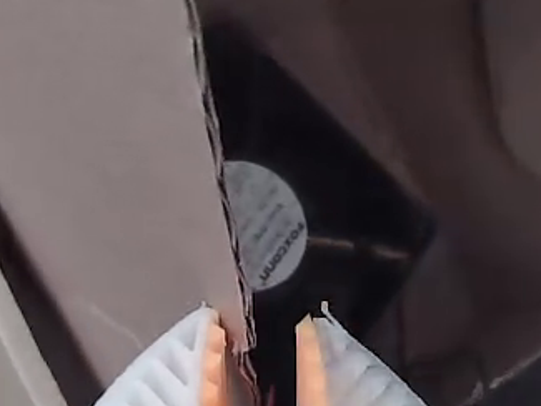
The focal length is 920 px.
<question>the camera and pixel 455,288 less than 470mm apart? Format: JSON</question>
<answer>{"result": true}</answer>
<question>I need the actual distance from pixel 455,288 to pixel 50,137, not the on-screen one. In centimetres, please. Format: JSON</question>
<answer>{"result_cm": 19.0}</answer>
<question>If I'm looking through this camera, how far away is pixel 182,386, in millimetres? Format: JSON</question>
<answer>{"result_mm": 138}</answer>
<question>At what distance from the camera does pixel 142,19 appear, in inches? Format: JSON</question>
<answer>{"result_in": 5.6}</answer>
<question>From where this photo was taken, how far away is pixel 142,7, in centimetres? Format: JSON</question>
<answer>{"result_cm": 14.1}</answer>
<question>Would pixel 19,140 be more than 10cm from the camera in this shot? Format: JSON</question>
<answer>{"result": true}</answer>
